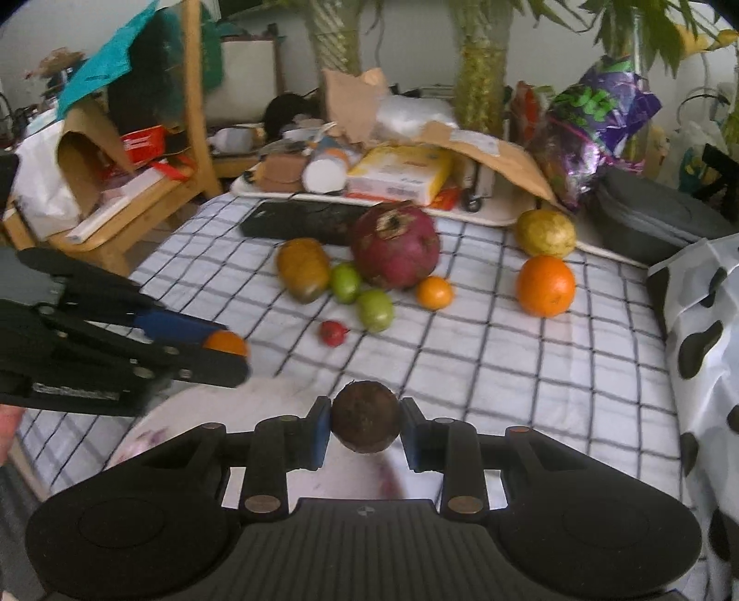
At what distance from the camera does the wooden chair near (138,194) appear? Around 0.639 m.
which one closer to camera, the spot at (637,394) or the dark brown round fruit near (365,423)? That's the dark brown round fruit near (365,423).
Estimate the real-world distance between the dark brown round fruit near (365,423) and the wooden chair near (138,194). Somewhere around 0.810 m.
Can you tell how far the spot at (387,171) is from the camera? The camera is 0.403 m from the spot at (387,171).
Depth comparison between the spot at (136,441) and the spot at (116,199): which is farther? My answer is the spot at (116,199).
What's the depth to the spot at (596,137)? It's roughly 0.287 m from the lens.
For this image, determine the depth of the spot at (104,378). Approximately 0.097 m.
